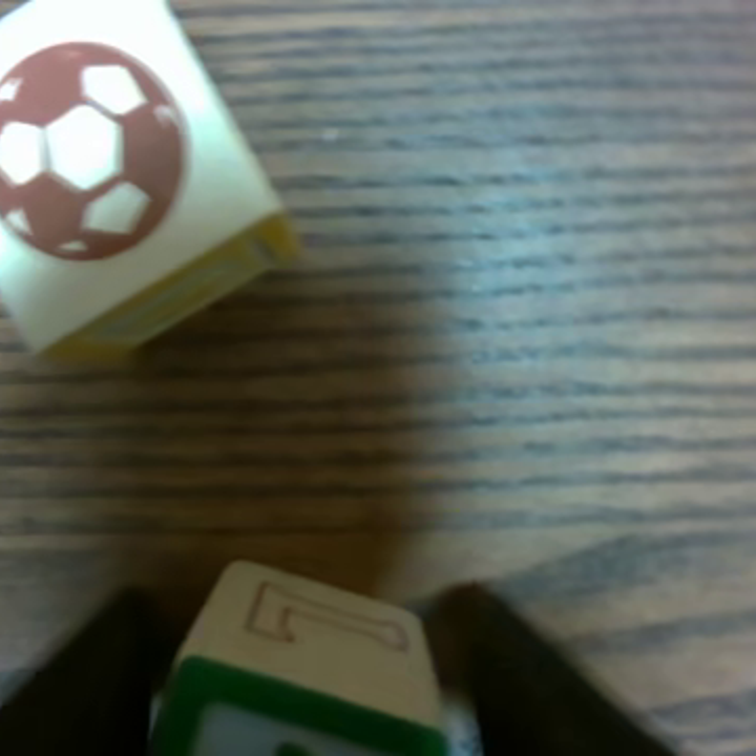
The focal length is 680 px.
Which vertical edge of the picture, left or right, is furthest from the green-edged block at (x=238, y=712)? Right
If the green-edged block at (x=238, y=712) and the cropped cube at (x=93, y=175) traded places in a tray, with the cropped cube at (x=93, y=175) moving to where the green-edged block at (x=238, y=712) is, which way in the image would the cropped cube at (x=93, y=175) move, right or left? Right
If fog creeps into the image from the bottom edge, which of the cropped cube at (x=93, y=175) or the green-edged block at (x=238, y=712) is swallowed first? The green-edged block
